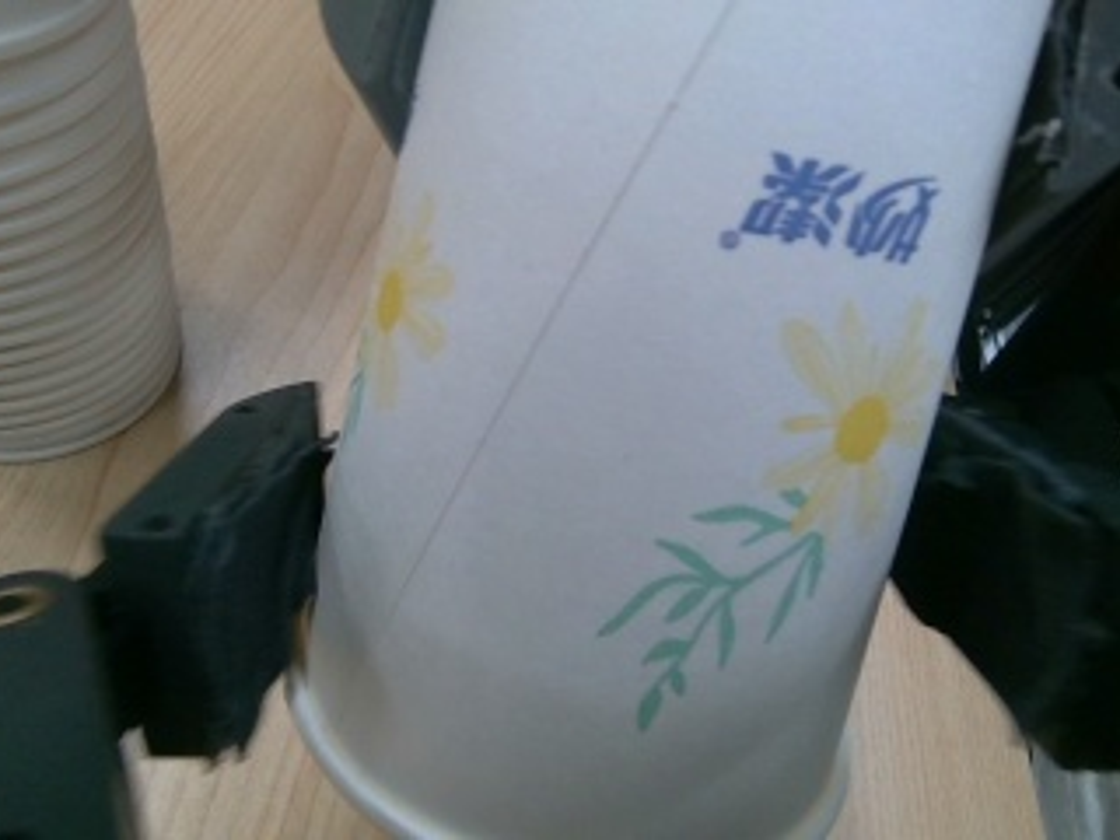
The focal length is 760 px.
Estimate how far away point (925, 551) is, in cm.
8.2
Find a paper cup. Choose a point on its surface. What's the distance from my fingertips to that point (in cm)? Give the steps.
Where the fingertips would meet: pixel (593, 463), depth ≈ 11.2 cm
Paper cup: pixel (698, 176), depth ≈ 5.4 cm
Forward = object depth - fingertip depth = 5.4 - 11.2 = -5.8 cm
Right of the fingertips ≈ 0.2 cm
Down from the fingertips ≈ -2.4 cm
Distance = √(forward² + right² + down²) = √((-5.8)² + 0.2² + (-2.4)²) = 6.3 cm
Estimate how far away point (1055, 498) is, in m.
0.07
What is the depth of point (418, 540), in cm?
6.7
